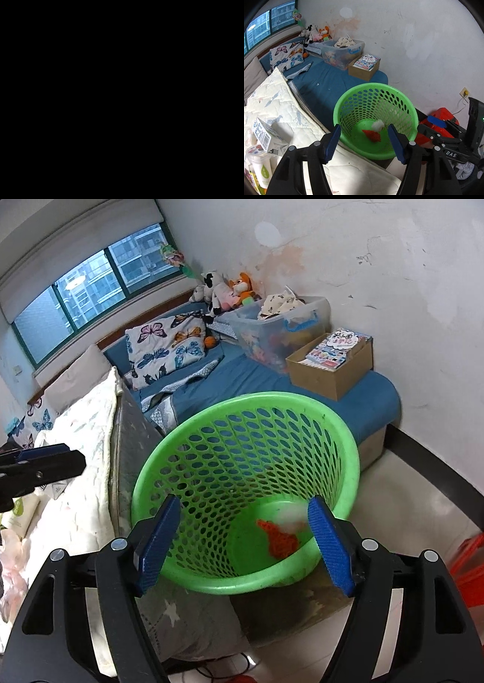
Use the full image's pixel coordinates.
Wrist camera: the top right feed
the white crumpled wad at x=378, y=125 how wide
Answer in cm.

approx. 7.0 cm

